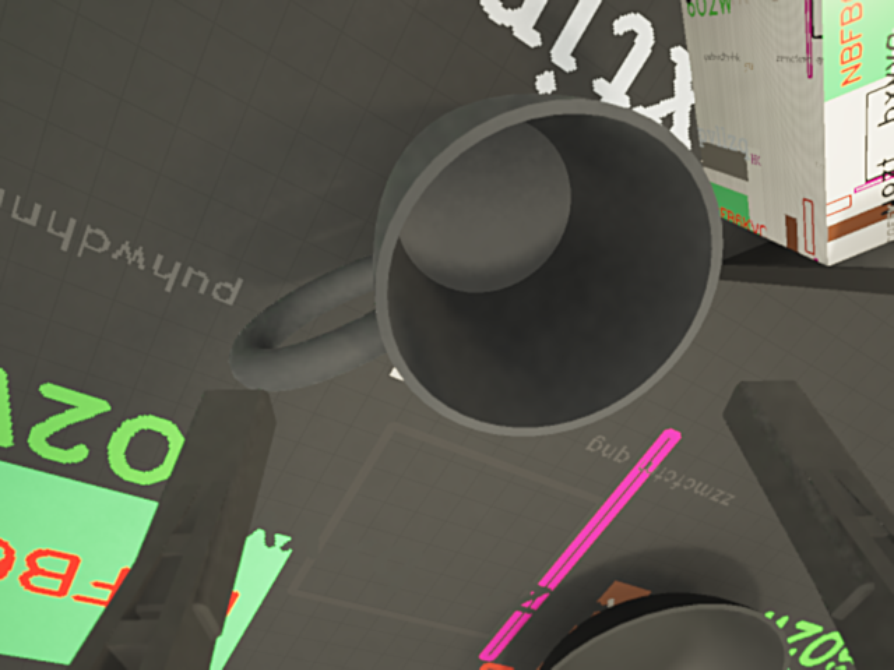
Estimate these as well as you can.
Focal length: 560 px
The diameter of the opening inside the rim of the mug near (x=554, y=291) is 2.7 inches.
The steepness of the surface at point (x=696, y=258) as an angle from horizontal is 89°.
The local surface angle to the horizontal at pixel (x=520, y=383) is 87°.
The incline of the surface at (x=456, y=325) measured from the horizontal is 82°.
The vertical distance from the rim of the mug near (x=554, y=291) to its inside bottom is 2.6 inches.
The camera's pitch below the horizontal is 61°.
